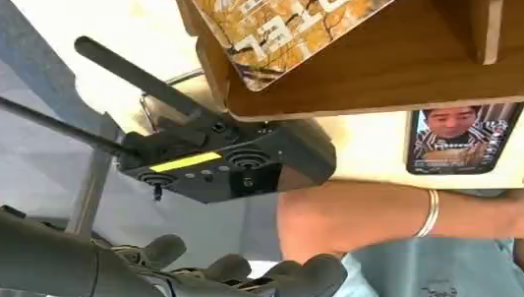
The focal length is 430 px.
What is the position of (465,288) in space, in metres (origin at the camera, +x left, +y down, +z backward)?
(-0.279, 0.192, -0.599)

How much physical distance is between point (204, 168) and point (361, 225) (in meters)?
0.201

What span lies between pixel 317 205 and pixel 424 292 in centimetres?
23.6

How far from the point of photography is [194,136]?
35.9cm

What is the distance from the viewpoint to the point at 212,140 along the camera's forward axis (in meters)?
0.352

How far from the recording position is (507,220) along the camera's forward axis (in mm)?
513

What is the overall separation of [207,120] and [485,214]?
1.207ft

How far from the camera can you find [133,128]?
44.1 cm

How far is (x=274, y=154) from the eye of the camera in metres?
0.361

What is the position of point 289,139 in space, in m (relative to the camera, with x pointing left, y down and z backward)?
(-0.022, -0.007, -0.354)

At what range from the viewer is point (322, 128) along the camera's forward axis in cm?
42.3

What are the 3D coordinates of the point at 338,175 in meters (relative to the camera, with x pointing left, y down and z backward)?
(-0.088, 0.032, -0.504)

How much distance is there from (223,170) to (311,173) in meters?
0.086

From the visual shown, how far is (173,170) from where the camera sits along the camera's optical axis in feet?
1.289

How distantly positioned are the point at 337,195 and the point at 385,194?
0.056 meters

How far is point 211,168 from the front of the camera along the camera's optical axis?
0.385 m

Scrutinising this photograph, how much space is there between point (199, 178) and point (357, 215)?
186 millimetres

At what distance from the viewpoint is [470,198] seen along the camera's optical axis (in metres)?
0.509
